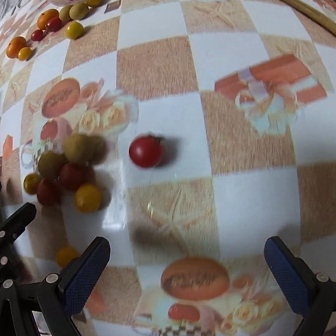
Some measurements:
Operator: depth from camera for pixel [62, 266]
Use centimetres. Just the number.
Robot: 12.8
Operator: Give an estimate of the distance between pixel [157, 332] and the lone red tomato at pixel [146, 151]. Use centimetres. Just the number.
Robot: 15.5
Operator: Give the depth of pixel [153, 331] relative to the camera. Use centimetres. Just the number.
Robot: 11.8
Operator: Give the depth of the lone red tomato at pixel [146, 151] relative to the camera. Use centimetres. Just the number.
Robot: 11.4
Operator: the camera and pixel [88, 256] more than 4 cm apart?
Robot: yes
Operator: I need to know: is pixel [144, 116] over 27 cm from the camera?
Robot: no
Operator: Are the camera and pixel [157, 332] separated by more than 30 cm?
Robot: no
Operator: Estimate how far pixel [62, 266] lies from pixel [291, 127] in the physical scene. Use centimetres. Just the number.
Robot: 22.4
